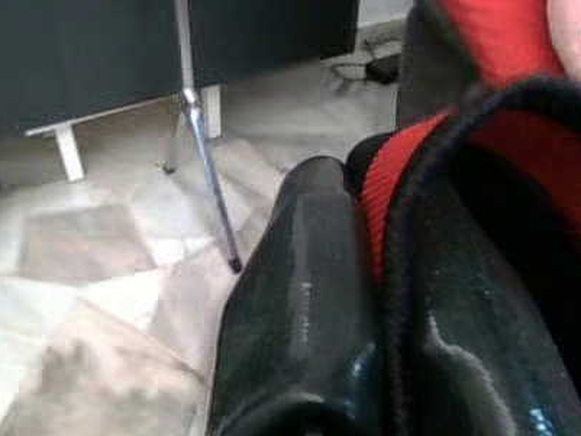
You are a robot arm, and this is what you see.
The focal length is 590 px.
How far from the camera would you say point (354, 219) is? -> 6.7 centimeters.
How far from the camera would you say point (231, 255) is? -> 120.1 centimeters.
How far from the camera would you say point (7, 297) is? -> 113.7 centimeters.
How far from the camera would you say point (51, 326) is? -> 108.5 centimeters.
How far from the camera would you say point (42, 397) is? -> 97.4 centimeters.
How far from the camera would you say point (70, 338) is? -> 106.7 centimeters.
